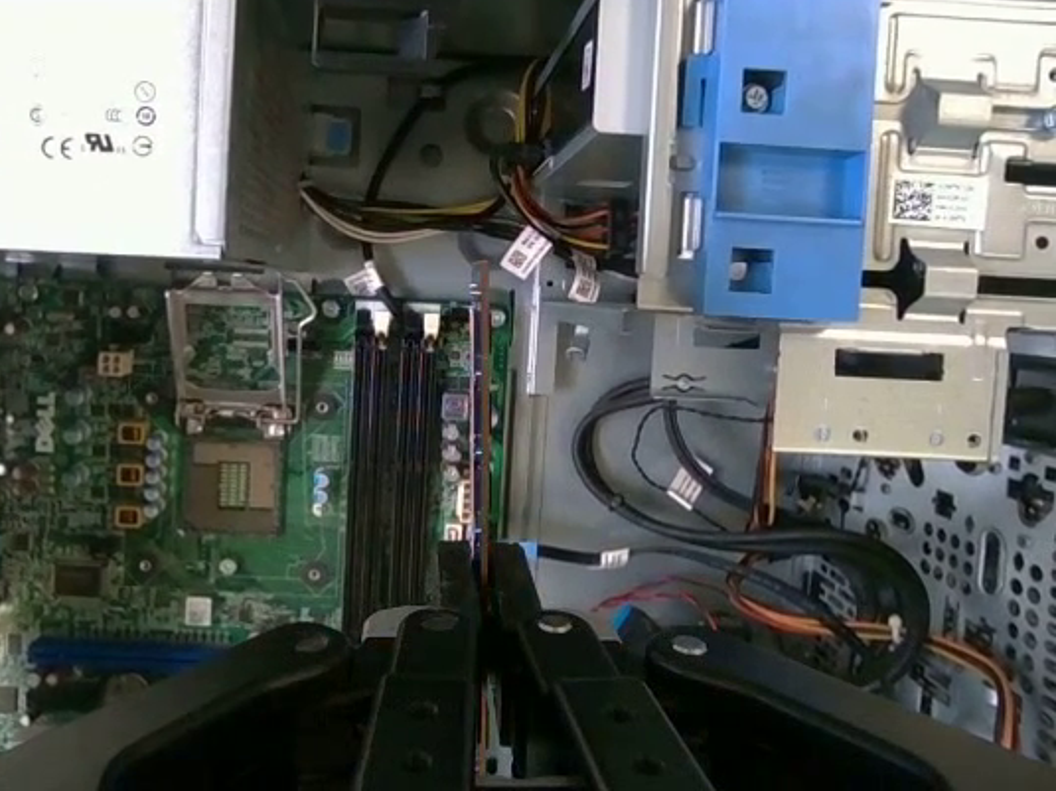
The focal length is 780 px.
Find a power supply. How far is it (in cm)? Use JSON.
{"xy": [0, 89], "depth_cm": 19.4}
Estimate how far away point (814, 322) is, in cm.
19.3
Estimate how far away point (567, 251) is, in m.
0.320
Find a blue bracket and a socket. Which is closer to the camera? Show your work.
Blue bracket: pixel (778, 141), depth ≈ 18.6 cm
Socket: pixel (231, 484), depth ≈ 34.2 cm
Compare the depths: 18.6 < 34.2
Answer: blue bracket
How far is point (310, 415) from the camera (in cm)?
34.2
